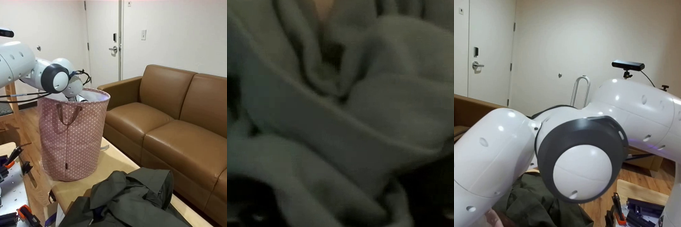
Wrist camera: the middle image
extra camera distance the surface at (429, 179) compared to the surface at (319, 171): 1.0 inches.
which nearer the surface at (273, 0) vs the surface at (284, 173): The surface at (284, 173).
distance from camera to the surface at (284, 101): 5.0 inches.
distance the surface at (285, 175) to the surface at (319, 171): 0.4 inches.
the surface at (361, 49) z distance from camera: 5.8 inches.
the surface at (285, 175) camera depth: 4.7 inches.
